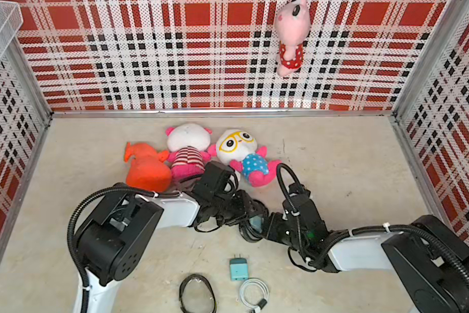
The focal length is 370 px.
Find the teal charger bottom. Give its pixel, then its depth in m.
(239, 268), 0.882 m
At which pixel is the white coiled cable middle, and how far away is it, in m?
(255, 309), 0.828 m
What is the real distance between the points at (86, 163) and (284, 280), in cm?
65.0
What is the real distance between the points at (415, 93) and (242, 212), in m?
0.718
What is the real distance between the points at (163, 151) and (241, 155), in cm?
22.6
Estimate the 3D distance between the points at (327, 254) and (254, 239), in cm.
26.8
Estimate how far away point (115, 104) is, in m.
1.274
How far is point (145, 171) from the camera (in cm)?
98.5
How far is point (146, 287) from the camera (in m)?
0.876
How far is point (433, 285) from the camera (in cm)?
47.2
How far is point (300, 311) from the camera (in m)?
0.842
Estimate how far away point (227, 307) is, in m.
0.846
